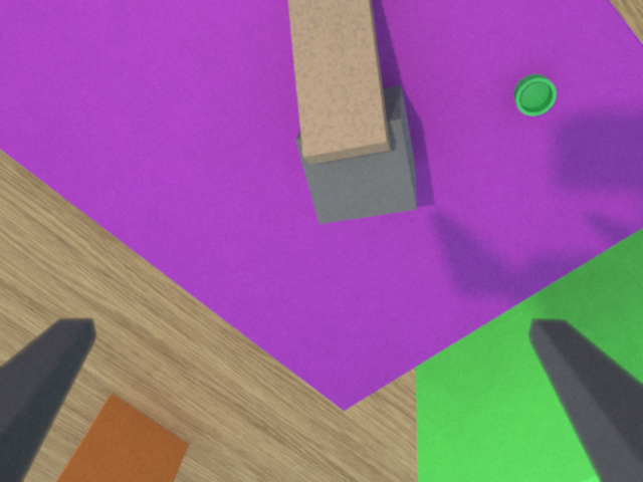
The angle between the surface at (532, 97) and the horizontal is 0 deg.
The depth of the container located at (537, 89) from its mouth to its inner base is 13 mm.
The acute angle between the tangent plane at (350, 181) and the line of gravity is 90 deg.
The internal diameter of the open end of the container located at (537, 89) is 29 mm.
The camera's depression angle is 58 deg.
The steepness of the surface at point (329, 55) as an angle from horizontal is 40 deg.
